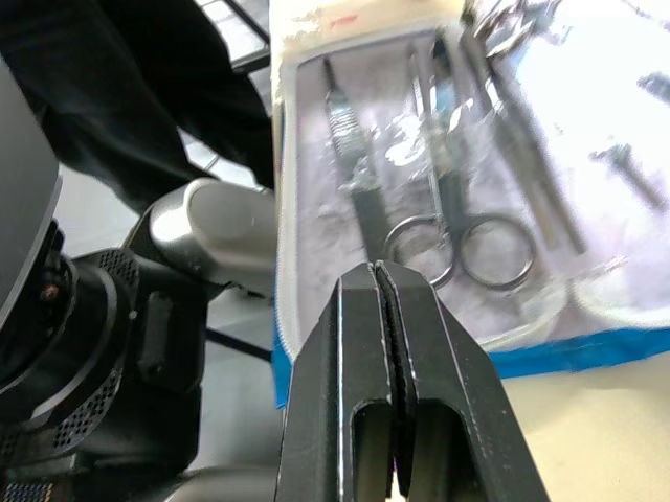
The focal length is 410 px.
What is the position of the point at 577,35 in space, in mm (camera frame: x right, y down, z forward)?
(96, -82, 157)

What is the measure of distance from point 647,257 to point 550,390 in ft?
0.15

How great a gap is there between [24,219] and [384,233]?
0.15m

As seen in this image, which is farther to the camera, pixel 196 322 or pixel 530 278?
pixel 196 322

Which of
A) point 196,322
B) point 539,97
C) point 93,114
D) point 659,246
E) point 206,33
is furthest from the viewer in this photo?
point 206,33

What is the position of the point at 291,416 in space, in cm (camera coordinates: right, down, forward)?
(-0.5, 2.4, 5.7)

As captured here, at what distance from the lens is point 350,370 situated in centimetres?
6.1

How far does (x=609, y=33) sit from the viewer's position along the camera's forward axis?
15.4cm

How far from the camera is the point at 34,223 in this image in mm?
180

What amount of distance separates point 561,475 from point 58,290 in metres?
0.24

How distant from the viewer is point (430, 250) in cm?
13.7

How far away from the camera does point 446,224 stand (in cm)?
14.0

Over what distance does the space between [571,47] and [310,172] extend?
0.368 feet

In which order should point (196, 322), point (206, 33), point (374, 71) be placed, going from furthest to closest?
point (206, 33) → point (196, 322) → point (374, 71)

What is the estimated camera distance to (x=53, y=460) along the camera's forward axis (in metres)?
0.22

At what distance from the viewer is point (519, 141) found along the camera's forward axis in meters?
0.15

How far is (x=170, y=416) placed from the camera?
25.7cm

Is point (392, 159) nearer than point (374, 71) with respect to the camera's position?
Yes

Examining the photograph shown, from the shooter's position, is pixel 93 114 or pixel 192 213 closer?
pixel 192 213

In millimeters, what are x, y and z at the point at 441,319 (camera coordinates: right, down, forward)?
(19, 12, 70)

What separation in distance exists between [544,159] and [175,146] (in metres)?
0.70

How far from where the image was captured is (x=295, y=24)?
258 mm
